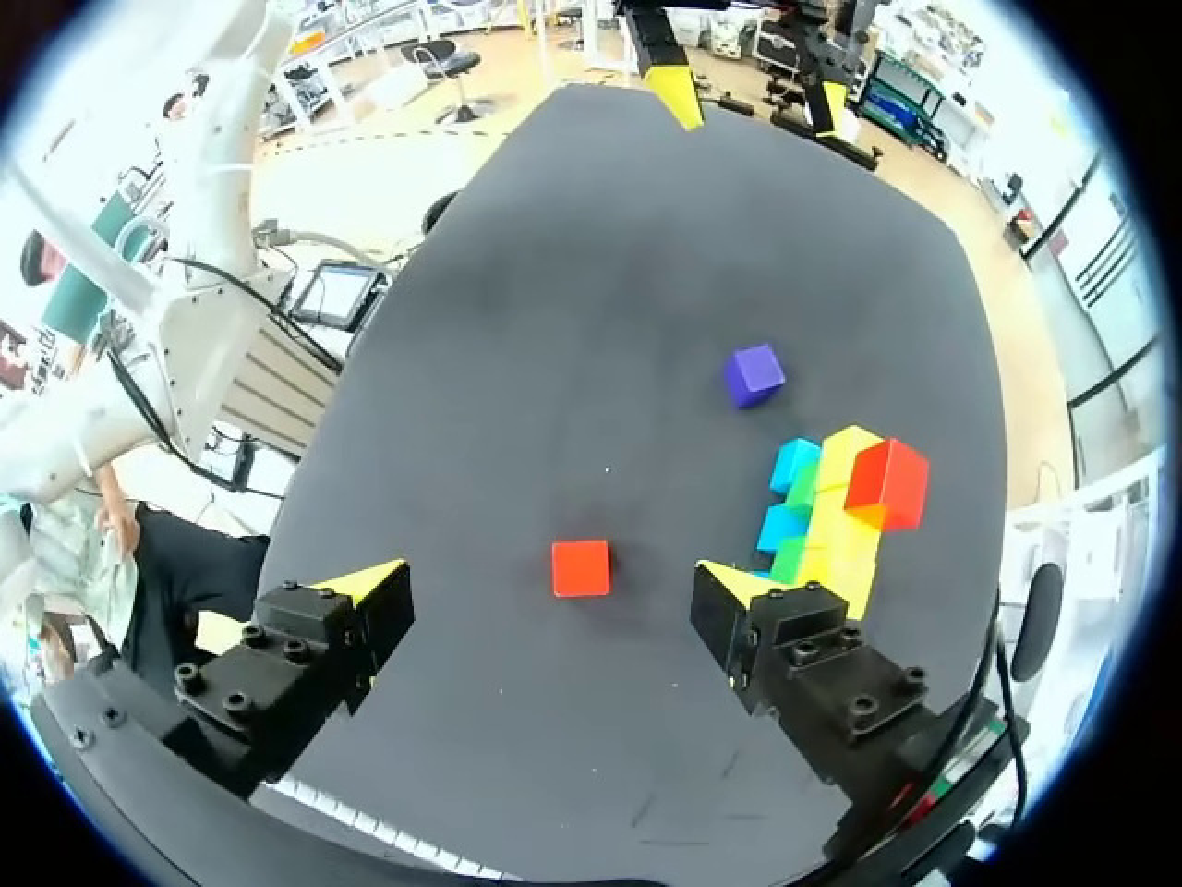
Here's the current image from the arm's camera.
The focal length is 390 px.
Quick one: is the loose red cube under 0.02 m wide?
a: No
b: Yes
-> a
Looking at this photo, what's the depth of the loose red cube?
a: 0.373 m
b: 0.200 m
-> b
